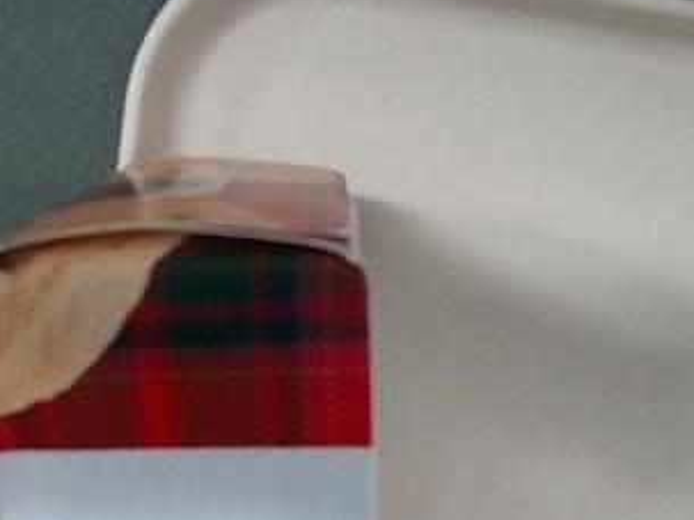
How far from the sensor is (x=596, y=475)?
186mm

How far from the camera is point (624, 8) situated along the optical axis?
6.97 inches

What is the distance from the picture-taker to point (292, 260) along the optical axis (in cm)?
8.5

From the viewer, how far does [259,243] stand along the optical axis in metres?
0.085

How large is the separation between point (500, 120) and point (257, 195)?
0.266ft

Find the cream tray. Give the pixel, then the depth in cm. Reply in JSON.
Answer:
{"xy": [658, 390], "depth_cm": 18.5}

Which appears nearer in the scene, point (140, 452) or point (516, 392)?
point (140, 452)

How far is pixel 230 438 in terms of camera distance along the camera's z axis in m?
0.082

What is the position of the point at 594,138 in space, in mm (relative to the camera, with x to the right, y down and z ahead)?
(48, -23, 182)

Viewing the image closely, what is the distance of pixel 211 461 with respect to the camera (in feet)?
0.270

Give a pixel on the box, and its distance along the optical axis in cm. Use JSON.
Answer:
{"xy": [182, 436], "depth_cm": 8.2}

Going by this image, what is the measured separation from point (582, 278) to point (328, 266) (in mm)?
109

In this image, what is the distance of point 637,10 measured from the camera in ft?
0.581

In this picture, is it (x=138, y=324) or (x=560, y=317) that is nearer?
(x=138, y=324)

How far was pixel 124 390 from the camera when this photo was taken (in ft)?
0.268

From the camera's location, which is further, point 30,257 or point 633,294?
point 633,294

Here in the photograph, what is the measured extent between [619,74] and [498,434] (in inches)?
2.95

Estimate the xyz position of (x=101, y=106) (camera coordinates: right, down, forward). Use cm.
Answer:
(-4.9, -3.0, 18.1)

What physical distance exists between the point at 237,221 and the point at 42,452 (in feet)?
0.097
